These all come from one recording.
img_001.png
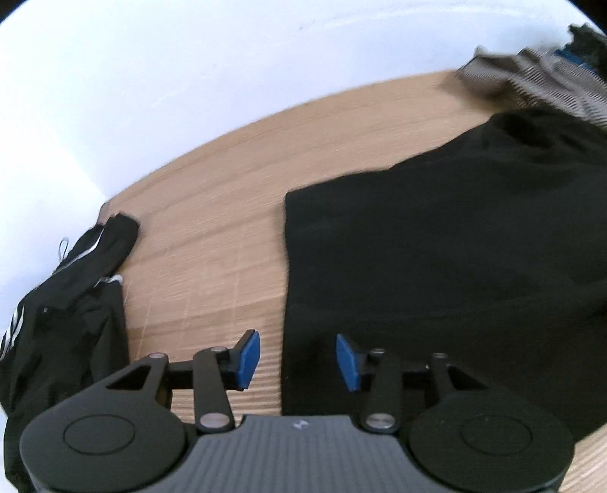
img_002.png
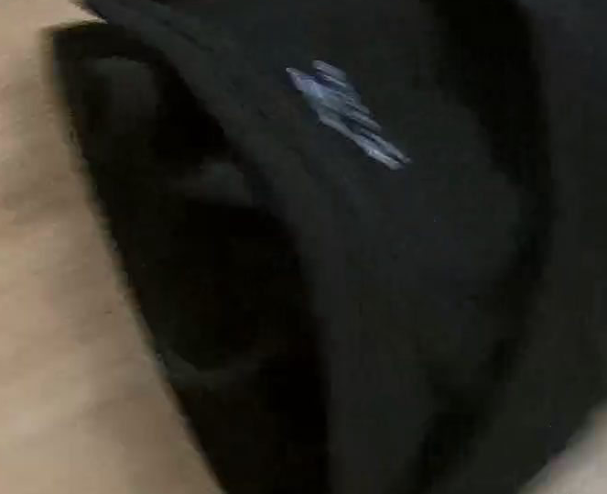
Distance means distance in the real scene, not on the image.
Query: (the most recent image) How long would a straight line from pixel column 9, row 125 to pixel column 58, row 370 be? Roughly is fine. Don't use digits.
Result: Four inches
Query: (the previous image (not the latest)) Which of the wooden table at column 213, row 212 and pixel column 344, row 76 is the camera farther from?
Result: Pixel column 344, row 76
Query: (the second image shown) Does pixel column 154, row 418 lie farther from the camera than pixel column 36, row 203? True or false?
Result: False
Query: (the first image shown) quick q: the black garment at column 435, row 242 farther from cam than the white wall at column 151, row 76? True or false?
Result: False
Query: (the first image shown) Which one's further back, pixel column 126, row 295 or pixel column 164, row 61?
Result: Pixel column 164, row 61
